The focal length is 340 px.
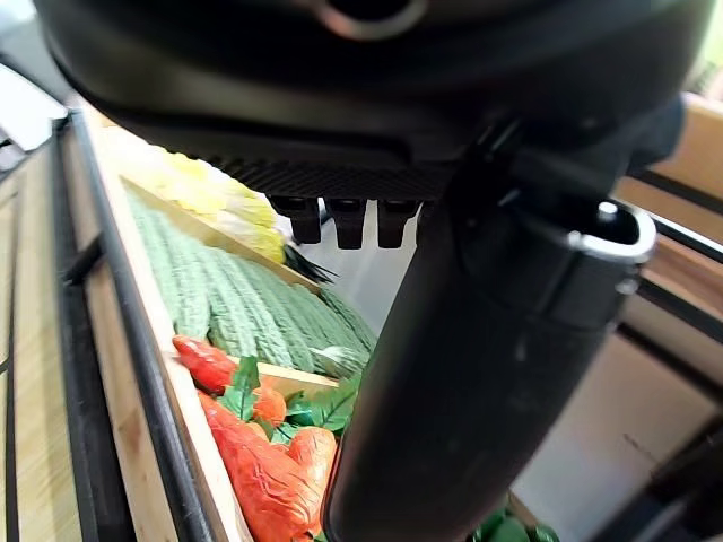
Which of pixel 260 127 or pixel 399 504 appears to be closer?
pixel 260 127

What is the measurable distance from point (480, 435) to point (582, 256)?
1.37 inches

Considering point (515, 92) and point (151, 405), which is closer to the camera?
point (515, 92)

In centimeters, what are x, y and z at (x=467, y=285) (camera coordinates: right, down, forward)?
(1.3, 0.0, 5.0)

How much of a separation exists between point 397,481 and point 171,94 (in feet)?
0.257

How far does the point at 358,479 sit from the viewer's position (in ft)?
0.250

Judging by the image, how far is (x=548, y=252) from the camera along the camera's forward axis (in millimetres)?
45

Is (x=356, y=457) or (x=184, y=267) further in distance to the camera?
(x=184, y=267)

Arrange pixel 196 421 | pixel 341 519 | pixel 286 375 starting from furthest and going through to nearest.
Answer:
pixel 286 375 > pixel 196 421 > pixel 341 519

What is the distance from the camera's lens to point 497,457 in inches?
2.46

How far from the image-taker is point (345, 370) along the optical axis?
445mm

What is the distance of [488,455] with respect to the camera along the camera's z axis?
0.062 metres

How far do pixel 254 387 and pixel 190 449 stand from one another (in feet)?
0.295

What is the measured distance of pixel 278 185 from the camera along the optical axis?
8.1 centimetres

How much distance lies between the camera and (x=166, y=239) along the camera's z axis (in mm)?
430

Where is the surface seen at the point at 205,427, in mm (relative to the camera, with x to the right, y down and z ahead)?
(-104, 84, 203)

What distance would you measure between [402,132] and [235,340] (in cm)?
36.6

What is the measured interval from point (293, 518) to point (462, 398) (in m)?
0.160

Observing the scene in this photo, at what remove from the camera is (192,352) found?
250mm

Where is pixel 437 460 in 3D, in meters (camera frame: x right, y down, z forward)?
(0.011, 0.033, 0.065)

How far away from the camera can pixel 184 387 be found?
21.8 centimetres

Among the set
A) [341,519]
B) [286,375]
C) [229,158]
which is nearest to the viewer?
[229,158]

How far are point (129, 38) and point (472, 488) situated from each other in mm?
89
